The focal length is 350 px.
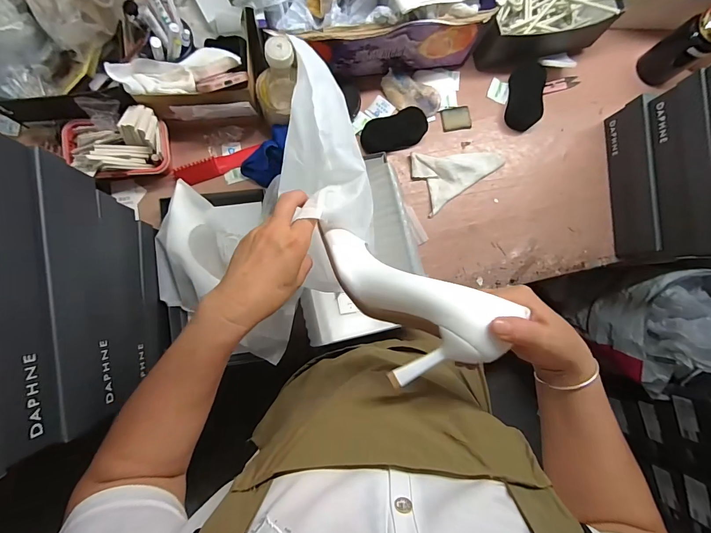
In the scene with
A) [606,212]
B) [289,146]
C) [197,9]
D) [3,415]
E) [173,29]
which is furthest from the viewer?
[606,212]

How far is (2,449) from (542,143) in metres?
0.905

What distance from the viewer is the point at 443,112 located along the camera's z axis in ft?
2.306

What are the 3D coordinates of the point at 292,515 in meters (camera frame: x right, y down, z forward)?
(-0.042, 0.165, 0.231)

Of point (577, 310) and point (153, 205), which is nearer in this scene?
point (153, 205)

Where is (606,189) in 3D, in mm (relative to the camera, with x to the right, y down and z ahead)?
(527, -161, 730)

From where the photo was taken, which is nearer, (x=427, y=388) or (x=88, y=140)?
(x=427, y=388)

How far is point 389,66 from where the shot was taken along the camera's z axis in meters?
0.662

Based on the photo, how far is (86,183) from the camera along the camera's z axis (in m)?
0.430

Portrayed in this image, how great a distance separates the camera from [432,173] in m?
0.686

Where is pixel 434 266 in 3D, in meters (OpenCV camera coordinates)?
(0.154, 0.000, 0.677)

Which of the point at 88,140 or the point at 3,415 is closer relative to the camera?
the point at 3,415

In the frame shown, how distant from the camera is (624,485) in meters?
0.334

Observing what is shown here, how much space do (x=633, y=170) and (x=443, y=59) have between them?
0.429 m

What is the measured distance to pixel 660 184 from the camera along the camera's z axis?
2.051 feet

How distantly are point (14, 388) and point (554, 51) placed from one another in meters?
0.976

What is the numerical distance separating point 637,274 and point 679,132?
0.486 meters

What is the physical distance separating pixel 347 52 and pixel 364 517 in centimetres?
66.4

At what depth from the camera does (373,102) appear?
27.34 inches

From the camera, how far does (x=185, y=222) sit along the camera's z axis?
22.73 inches

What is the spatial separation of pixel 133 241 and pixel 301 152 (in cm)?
30.9

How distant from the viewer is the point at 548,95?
731 mm

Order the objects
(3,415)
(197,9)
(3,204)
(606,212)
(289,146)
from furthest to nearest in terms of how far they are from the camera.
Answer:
1. (606,212)
2. (197,9)
3. (289,146)
4. (3,204)
5. (3,415)
